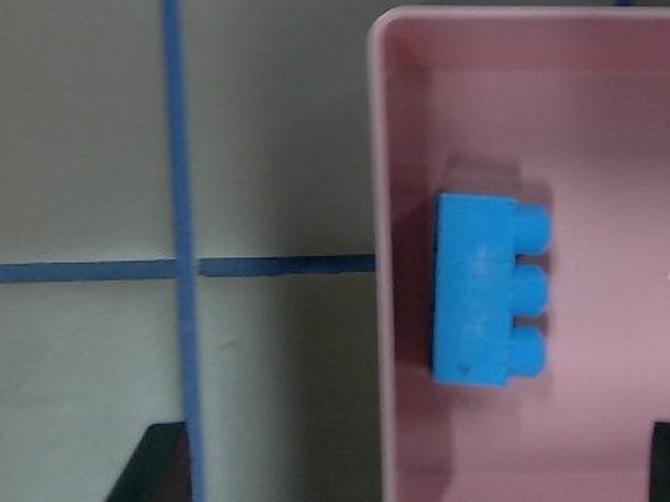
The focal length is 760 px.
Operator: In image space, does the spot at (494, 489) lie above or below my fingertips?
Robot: Below.
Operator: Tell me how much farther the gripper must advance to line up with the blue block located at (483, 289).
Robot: 212mm.
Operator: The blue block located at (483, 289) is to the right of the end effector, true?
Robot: Yep.
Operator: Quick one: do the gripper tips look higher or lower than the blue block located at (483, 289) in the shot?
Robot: Lower.
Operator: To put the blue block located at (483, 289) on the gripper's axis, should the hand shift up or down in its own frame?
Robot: Down.
